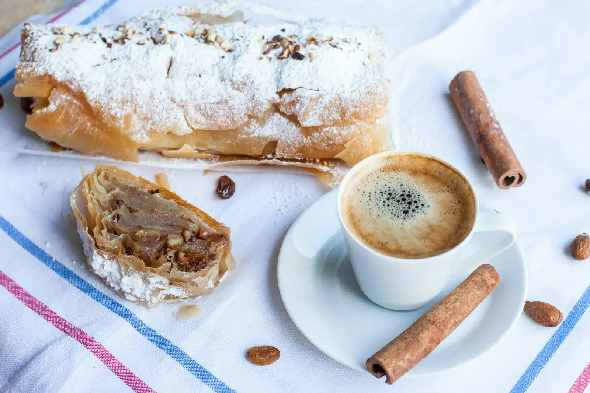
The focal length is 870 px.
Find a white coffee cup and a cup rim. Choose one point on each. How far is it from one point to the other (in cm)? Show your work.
White coffee cup: at (422, 272), depth ≈ 40.7 cm
Cup rim: at (403, 154), depth ≈ 43.6 cm
Offset across the image ≈ 5.7 cm
Depth offset = 43.6 - 40.7 = 2.9 cm
Straight-line distance = √(offset across the image² + depth offset²) = √(5.7² + 2.9²) = 6.4 cm
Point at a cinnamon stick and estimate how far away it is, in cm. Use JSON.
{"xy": [432, 326], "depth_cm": 41.2}
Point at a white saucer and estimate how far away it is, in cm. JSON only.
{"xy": [368, 321], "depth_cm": 43.6}
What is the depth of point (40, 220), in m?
0.51
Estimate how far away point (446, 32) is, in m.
0.60
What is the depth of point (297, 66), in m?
0.51
